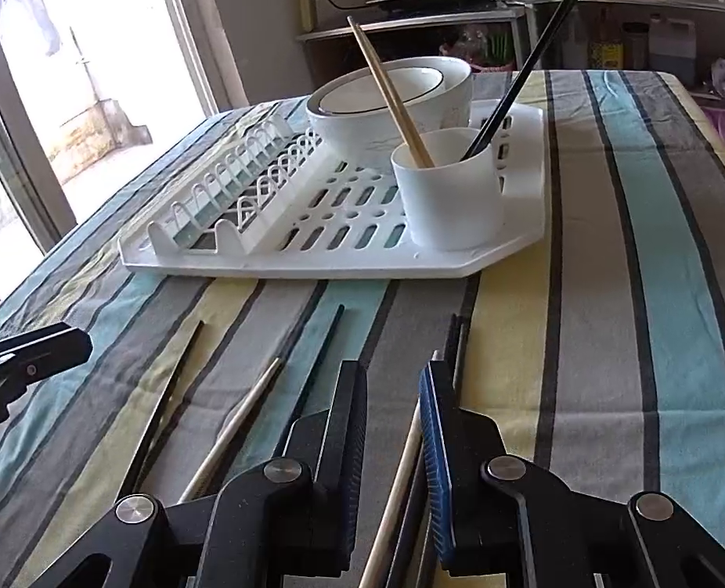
Input: Range to the point at (110, 393)?
Output: Approx. 293 millimetres.
Input: Is the point at (586, 241) less than 100 millimetres away from where the picture was taken? True or false?
Output: False.
Input: what is distance of the point at (248, 130) to the camera
Output: Approx. 631 millimetres.
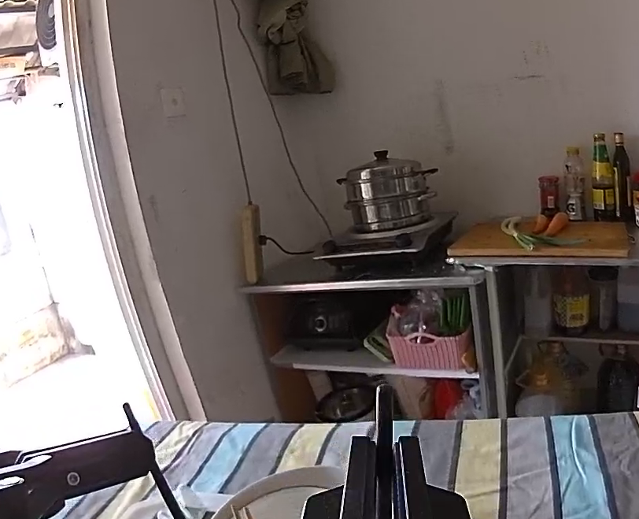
Input: Range to the point at (575, 55)?
Output: Approx. 1199 millimetres.
Input: Is the point at (633, 368) less than 800 millimetres away from where the picture was taken? True or false?
Output: False.
Input: what is distance of the point at (38, 249) to the camera
Output: Approx. 3138 millimetres.
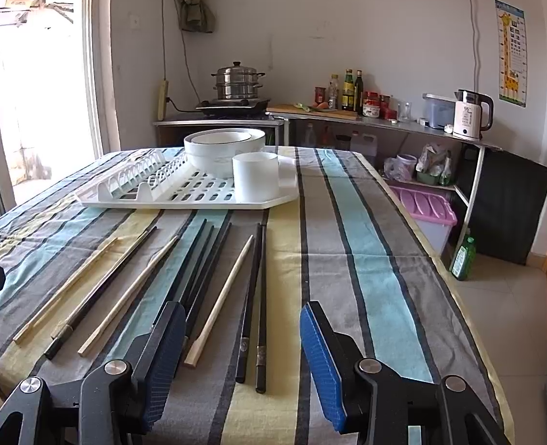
Input: Range to the point at (313, 352)?
Output: Approx. 96 millimetres.
Input: Is the point at (261, 79) less than 700 millimetres away from where the picture was taken? True or false?
Output: False.
Input: what is distance of the point at (350, 58) to the camera
Output: Approx. 1521 millimetres.
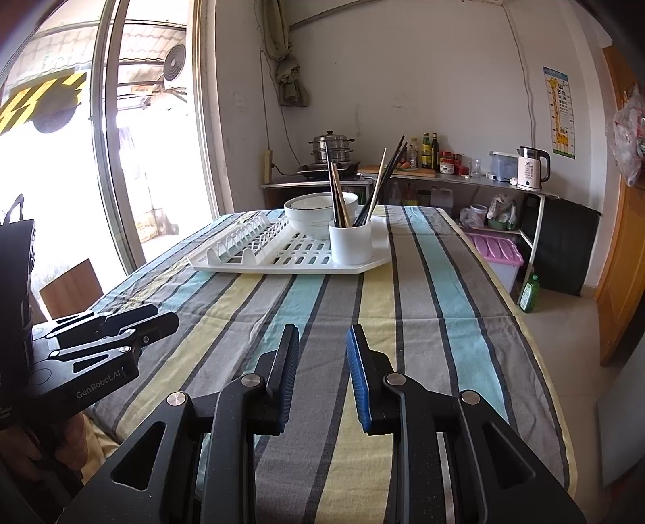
Input: Range to the point at (175, 229)?
Output: Approx. 2913 millimetres.
Input: Is the point at (463, 147) less than 3000 millimetres away from where the picture was taken? True or false?
Output: True.
Input: what is distance of the point at (483, 120) to the camera
Output: Approx. 1146 millimetres.
